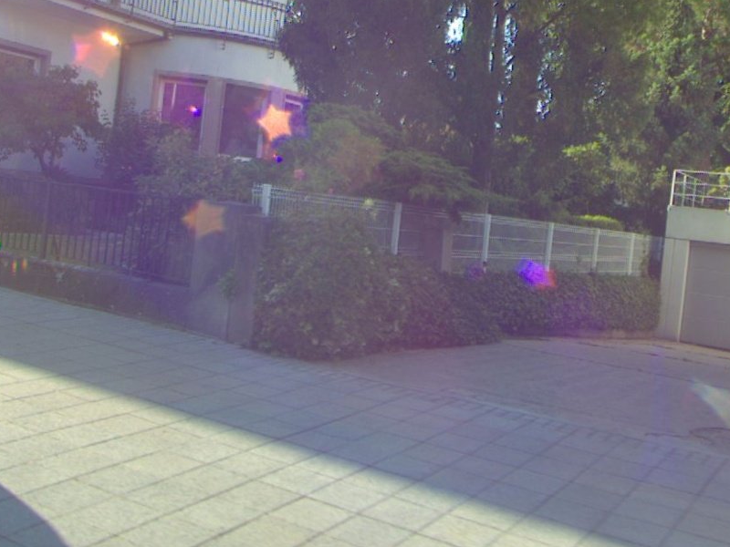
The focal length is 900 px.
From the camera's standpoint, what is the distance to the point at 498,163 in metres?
14.7

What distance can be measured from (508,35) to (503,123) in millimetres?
2209

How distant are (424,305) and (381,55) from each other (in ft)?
19.5

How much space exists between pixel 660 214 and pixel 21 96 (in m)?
15.1

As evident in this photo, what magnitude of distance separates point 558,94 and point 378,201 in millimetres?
5126

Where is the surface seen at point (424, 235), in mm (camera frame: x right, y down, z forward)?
(708, -443, 10660)

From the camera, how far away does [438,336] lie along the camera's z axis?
8.69 meters

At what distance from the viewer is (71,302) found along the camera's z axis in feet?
28.3

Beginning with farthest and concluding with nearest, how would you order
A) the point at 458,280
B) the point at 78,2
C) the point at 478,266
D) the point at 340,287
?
1. the point at 78,2
2. the point at 478,266
3. the point at 458,280
4. the point at 340,287

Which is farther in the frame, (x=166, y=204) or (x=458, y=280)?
(x=458, y=280)

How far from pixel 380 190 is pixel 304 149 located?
144cm

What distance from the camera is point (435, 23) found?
1271 centimetres

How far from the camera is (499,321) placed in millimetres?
11801

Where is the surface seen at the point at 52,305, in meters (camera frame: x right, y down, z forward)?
(-2.96, 0.29, 8.54)

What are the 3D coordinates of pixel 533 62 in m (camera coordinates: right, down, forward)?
(2.66, -3.22, 14.07)

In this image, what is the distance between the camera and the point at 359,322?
7.84m

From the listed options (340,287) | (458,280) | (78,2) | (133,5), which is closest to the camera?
(340,287)

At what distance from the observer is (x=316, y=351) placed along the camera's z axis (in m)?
7.34

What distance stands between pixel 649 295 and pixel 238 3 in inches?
429

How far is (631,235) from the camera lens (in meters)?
18.6

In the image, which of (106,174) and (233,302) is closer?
(233,302)

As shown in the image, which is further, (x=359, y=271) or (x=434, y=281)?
(x=434, y=281)

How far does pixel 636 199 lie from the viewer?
21777 mm
